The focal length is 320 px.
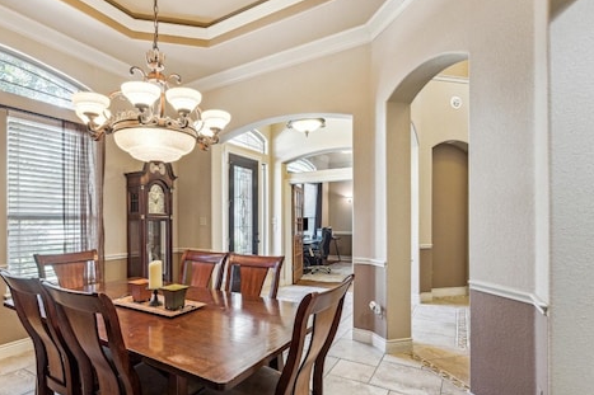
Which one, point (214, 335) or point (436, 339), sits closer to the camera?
point (214, 335)

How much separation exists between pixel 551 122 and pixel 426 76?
1454 millimetres

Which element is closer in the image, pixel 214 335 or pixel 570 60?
pixel 214 335

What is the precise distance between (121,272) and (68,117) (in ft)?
5.96

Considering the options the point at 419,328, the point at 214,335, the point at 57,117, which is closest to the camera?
the point at 214,335

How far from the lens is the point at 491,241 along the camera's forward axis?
2090 mm

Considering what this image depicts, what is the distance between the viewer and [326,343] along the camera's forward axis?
4.83ft

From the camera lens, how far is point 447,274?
5.51 m

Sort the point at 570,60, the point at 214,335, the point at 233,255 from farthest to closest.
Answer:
1. the point at 233,255
2. the point at 570,60
3. the point at 214,335

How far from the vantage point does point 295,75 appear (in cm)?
380

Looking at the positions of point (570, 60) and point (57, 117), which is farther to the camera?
point (57, 117)

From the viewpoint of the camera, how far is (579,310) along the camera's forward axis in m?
1.59

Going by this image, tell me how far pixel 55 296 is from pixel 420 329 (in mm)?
3703

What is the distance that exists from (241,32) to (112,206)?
7.85ft

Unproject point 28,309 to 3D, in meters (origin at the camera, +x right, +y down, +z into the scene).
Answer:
(-1.34, 0.56, 1.42)

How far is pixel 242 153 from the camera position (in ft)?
17.9

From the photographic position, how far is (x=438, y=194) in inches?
219

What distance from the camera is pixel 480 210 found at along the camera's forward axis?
7.19 ft

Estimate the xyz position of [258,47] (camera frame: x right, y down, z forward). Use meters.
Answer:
(-0.45, -1.62, 3.60)

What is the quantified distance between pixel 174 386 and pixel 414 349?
105 inches

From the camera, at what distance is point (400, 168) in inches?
125

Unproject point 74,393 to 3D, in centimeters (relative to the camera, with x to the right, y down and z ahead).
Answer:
(-111, 97, 140)

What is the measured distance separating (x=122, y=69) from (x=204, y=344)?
369 cm
